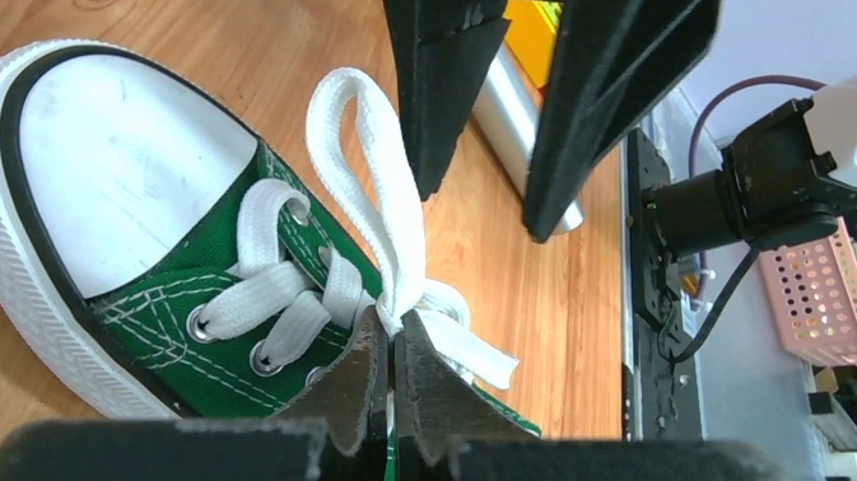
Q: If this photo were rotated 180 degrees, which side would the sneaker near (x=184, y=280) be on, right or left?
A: right
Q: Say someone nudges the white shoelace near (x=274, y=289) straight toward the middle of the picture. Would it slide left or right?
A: right
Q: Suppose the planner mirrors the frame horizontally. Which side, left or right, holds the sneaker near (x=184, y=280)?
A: right
